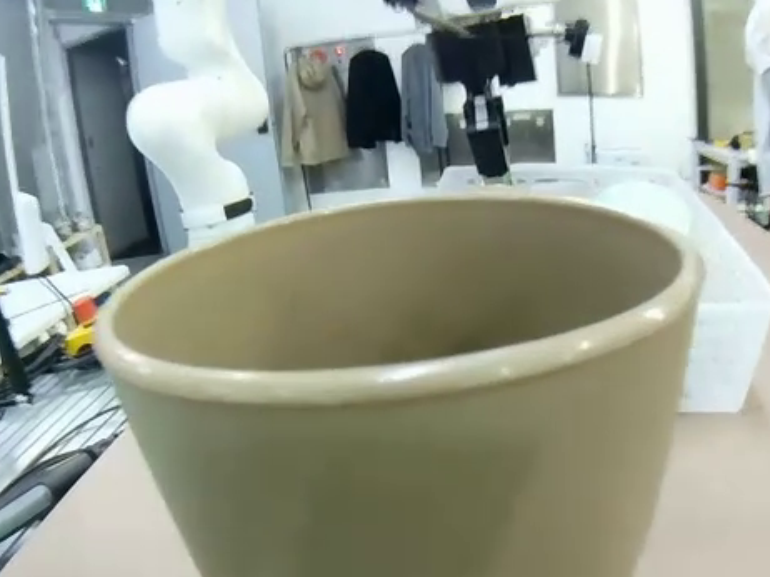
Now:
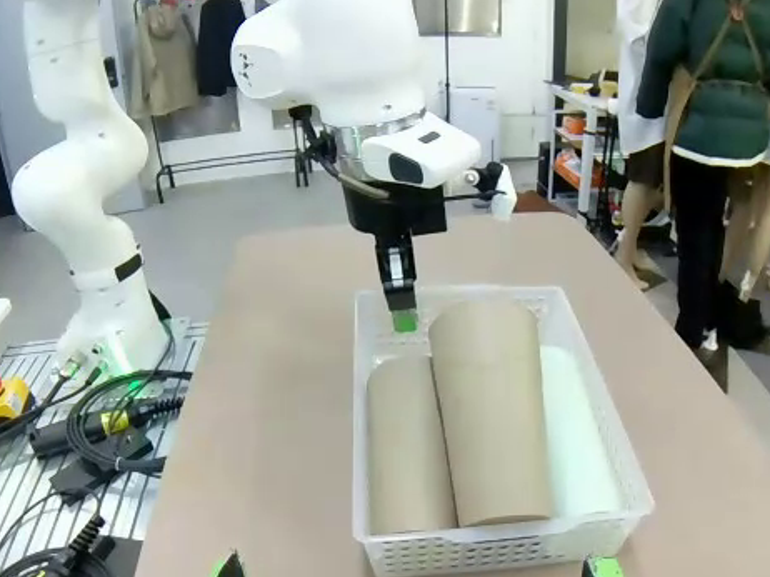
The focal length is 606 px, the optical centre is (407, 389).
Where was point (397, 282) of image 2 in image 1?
[482, 125]
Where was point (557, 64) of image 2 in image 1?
[700, 122]
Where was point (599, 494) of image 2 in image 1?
[708, 300]
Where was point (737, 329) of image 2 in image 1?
out of view
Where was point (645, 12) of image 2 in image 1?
out of view
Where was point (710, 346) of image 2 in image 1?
out of view
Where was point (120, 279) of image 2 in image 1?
[229, 217]
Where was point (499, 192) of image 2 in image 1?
[587, 43]
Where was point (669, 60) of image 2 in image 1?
out of view
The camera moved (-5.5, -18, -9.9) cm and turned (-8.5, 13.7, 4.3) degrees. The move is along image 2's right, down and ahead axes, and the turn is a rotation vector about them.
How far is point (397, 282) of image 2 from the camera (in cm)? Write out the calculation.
In image 1: (482, 125)
Lens distortion: too large to triangulate
Depth by eye ≈ 51.3 cm
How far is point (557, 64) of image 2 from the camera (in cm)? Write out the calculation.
In image 1: (700, 122)
Lens distortion: too large to triangulate
Depth by eye ≈ 348.7 cm
